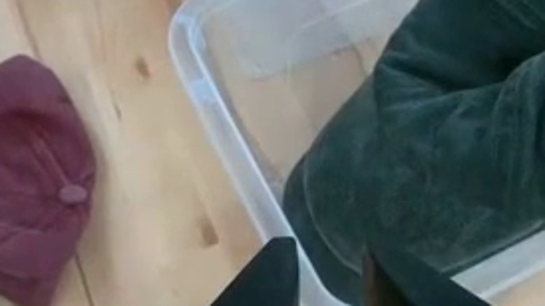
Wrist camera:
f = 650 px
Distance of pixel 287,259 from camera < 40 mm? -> No
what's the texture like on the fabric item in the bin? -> It looks soft and slightly mottled, with creases and folds.
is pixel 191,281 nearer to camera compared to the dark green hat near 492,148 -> No
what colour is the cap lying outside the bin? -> The cap outside the bin is maroon.
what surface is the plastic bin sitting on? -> Light wooden surface
